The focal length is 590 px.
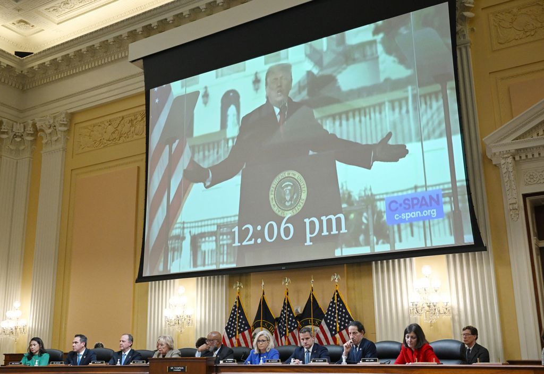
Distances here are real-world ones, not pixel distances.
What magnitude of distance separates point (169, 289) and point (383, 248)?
159 inches

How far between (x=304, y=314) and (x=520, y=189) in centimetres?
333

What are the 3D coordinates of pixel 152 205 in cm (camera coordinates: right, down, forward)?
(-192, 29, 952)

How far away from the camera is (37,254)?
38.2ft

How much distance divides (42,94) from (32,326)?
16.0ft

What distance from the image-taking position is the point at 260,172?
8.59 metres

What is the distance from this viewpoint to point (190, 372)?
561 cm

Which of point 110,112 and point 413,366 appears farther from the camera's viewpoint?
point 110,112

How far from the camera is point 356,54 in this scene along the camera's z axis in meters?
8.27

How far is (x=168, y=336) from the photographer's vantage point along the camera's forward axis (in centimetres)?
827

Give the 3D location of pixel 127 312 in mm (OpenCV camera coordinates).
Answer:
(-2495, 2166, 10250)

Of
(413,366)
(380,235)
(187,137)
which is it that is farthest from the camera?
(187,137)

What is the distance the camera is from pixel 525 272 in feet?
23.5

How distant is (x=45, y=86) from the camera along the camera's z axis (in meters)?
12.7

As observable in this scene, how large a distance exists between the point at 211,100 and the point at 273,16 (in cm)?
162

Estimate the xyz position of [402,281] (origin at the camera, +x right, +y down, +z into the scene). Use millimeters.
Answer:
(1726, 1248, 7871)

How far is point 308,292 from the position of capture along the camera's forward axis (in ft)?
28.0

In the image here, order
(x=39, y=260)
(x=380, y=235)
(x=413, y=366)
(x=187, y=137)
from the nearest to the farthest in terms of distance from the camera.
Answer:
(x=413, y=366)
(x=380, y=235)
(x=187, y=137)
(x=39, y=260)

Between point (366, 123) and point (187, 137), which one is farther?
point (187, 137)

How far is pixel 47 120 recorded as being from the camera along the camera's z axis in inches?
486

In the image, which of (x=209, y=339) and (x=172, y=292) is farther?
(x=172, y=292)

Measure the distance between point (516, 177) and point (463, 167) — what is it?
874 millimetres

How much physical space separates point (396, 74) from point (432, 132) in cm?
100
